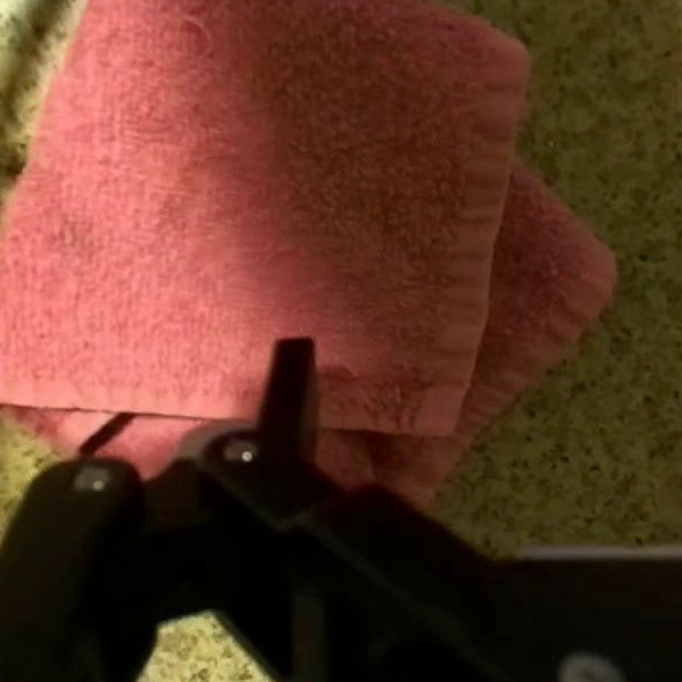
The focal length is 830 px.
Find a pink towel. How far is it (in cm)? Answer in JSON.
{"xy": [250, 177], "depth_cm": 21.0}
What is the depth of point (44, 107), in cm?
20.5
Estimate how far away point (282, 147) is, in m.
0.21
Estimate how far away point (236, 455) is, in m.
0.11
